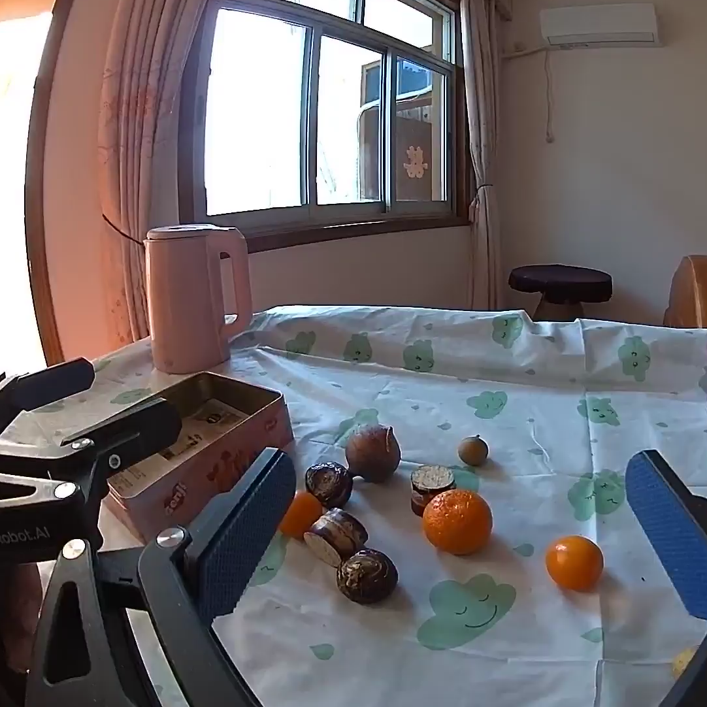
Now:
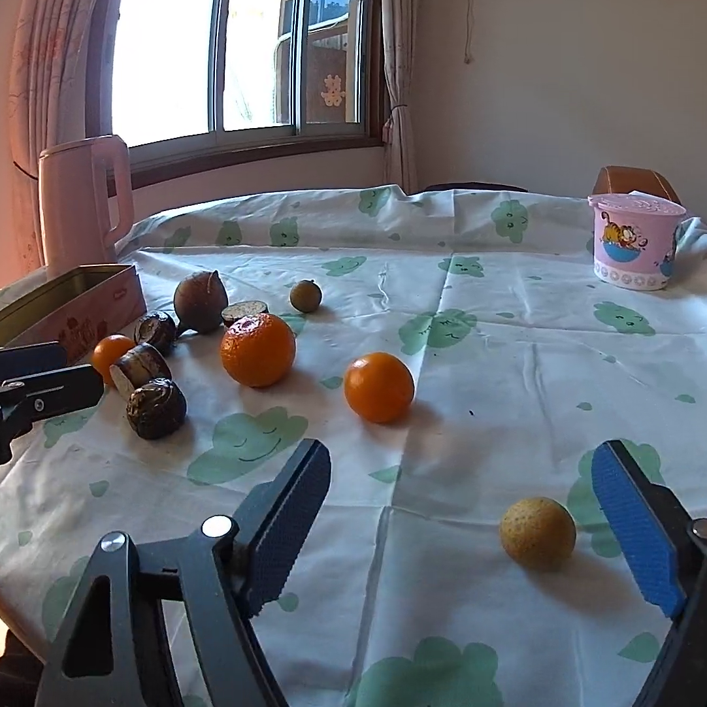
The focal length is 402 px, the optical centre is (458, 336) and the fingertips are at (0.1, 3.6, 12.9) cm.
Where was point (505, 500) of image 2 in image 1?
[672, 644]
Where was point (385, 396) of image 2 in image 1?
[586, 573]
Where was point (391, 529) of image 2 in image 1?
[604, 676]
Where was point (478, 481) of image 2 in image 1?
[652, 631]
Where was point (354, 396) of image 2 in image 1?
[557, 571]
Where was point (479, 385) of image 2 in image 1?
[642, 552]
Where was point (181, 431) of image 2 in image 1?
[395, 596]
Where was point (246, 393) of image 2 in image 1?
[448, 558]
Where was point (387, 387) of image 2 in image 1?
[587, 567]
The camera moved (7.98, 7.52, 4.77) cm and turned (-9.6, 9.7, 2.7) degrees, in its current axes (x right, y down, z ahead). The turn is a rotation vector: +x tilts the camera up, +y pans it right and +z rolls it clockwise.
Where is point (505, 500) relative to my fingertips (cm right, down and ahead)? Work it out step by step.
Match in image 1: (672, 644)
Lens distortion: too large to triangulate
Estimated depth ≈ 15.1 cm
Right of the camera ≈ 1.9 cm
Down from the camera ≈ 6.6 cm
Offset = (right, down, depth) - fingertips = (1.9, 6.6, 15.1) - (0.1, 3.6, 12.9) = (1.8, 3.0, 2.2) cm
Between the fingers? no
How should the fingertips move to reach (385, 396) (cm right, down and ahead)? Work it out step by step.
Match in image 1: (586, 573)
Lens distortion: too large to triangulate
Estimated depth ≈ 18.4 cm
Right of the camera = (x - centre x) * depth / focal length = (385 - 458) * 18.4 / 402 = -3.3 cm
Down from the camera = (y - centre y) * depth / focal length = (396 - 336) * 18.4 / 402 = 2.7 cm
Offset = (right, down, depth) - fingertips = (-3.3, 2.7, 18.4) - (0.1, 3.6, 12.9) = (-3.4, -0.9, 5.5) cm
Between the fingers? no
